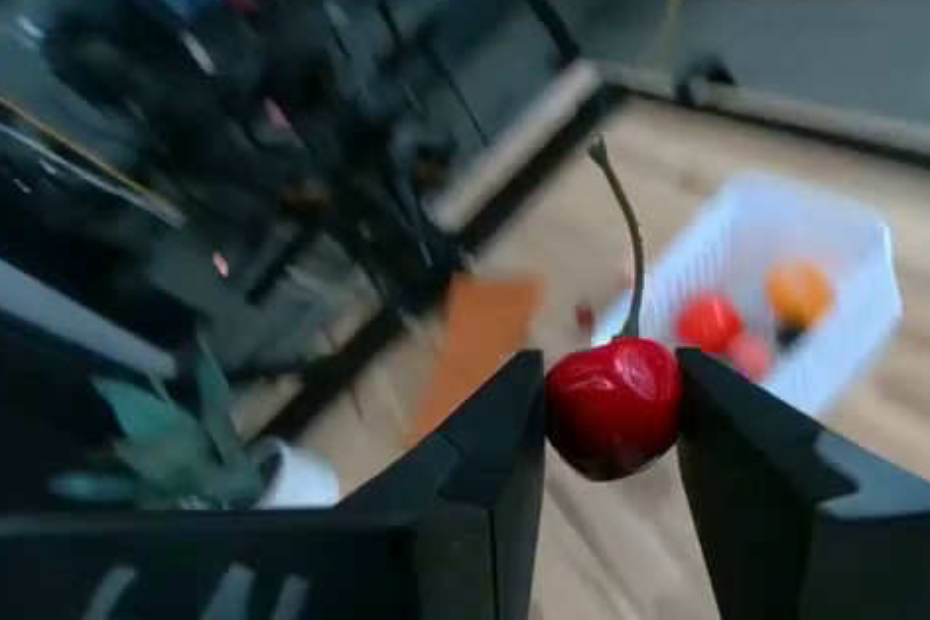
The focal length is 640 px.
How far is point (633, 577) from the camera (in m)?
0.455
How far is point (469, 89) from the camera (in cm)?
370.3
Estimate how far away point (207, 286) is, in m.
1.139
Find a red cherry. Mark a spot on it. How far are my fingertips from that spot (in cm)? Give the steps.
Where the fingertips would meet: at (618, 377), depth ≈ 10.9 cm
Red cherry: at (708, 325), depth ≈ 49.7 cm
Ahead = object depth − fingertip depth = 49.7 − 10.9 = 38.8 cm
Right of the fingertips ≈ 10.8 cm
Down from the fingertips ≈ 2.6 cm
Total distance = √(ahead² + right² + down²) = √(38.8² + 10.8² + 2.6²) = 40.4 cm
